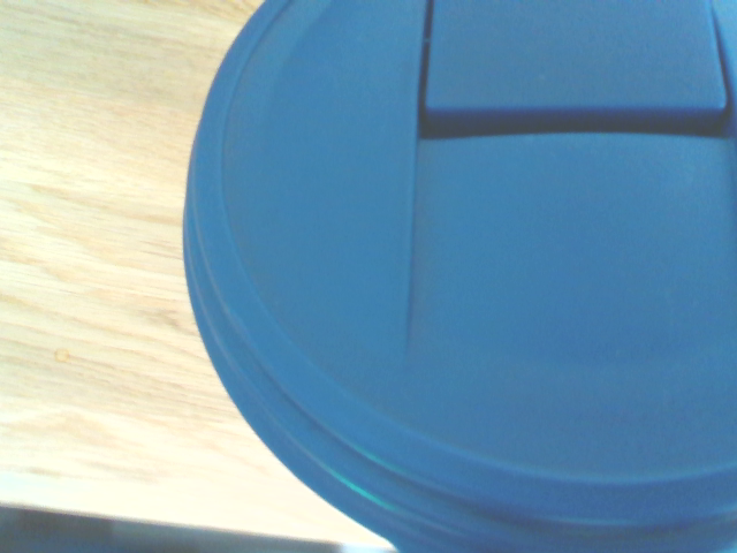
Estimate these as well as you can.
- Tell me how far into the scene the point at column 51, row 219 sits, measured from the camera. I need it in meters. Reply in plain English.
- The point at column 51, row 219 has a depth from the camera of 0.348m.
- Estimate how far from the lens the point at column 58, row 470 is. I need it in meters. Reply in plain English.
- Along the camera's viewing axis, the point at column 58, row 470 is 0.331m out.
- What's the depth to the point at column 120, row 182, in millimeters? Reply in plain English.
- In camera coordinates, the point at column 120, row 182 has a depth of 353mm.
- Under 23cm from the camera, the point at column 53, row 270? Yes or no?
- No
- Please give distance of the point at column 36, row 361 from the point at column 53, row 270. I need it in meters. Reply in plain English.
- A straight line from the point at column 36, row 361 to the point at column 53, row 270 would be 0.044m long.
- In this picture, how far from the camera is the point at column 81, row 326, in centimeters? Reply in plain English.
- The point at column 81, row 326 appears at a camera distance of 34.2cm.
